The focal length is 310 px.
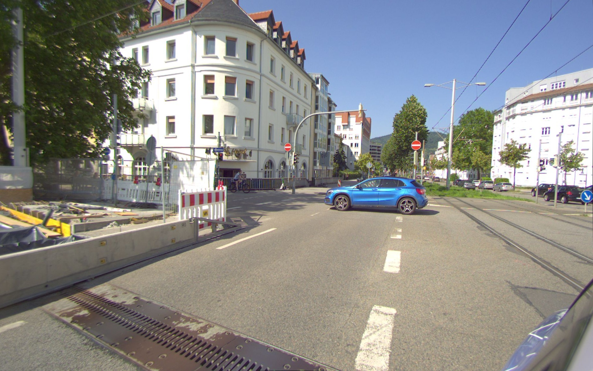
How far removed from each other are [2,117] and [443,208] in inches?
754

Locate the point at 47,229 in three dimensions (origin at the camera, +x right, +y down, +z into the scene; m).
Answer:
(-5.47, 1.03, 6.85)

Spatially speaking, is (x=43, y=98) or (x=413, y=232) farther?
(x=43, y=98)

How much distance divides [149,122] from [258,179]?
13.5 meters

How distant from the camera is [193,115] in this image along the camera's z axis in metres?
27.8

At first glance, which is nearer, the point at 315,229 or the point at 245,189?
the point at 315,229

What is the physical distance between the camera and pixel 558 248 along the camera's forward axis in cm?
678

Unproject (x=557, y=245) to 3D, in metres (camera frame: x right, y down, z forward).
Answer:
(6.18, 1.41, 7.14)

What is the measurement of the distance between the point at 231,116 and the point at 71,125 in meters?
15.3

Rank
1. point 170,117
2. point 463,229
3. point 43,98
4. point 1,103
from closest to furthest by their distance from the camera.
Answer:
point 463,229
point 1,103
point 43,98
point 170,117

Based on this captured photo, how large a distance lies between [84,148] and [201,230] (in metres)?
9.46

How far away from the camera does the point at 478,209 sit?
47.5 feet

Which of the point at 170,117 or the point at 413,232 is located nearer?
the point at 413,232

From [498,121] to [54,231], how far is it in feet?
290

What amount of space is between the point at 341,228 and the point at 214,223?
138 inches

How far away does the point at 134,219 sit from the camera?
9.10 meters

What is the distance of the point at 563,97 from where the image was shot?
55.6 meters

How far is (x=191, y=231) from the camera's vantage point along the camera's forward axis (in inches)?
253

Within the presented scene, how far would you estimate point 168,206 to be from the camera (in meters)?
6.88

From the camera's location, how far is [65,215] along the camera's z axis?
8.50m

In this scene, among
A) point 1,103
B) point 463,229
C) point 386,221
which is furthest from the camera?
point 1,103

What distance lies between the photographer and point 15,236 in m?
6.08

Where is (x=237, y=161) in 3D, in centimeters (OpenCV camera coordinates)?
(-513, -179, 2828)
